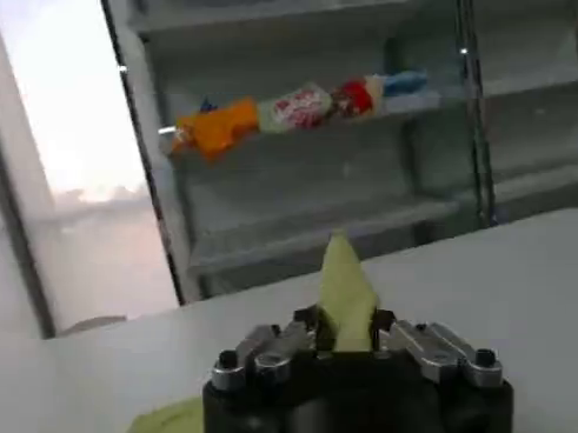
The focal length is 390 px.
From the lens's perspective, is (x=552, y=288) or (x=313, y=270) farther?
(x=313, y=270)

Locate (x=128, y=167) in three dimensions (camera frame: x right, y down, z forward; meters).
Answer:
(-0.651, -0.199, 1.651)

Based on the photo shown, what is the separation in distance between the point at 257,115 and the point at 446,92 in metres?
0.618

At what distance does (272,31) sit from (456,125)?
673mm

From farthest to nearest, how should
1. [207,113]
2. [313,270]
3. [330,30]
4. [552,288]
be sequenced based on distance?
1. [313,270]
2. [330,30]
3. [207,113]
4. [552,288]

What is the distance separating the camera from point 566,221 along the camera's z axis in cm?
64.8

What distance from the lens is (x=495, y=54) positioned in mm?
1614

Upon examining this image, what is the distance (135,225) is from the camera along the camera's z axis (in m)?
1.684

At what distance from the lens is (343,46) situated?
153.1 cm

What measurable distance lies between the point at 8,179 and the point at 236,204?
0.916 m

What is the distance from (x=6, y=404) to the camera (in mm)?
451

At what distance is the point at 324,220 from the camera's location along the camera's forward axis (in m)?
1.373

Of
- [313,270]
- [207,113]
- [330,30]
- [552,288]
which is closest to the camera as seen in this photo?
[552,288]

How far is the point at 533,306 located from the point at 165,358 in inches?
16.72

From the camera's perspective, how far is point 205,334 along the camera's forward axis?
1.692 feet

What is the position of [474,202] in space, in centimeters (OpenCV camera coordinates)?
(60.3, -4.4, 121.1)

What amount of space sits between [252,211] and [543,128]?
53.29 inches

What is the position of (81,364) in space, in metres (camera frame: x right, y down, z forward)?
(-0.260, 0.187, 0.508)

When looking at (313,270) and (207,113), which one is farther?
(313,270)

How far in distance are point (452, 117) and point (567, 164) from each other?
68.0 cm

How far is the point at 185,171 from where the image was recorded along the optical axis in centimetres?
148.8

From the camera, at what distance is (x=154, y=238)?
1689mm
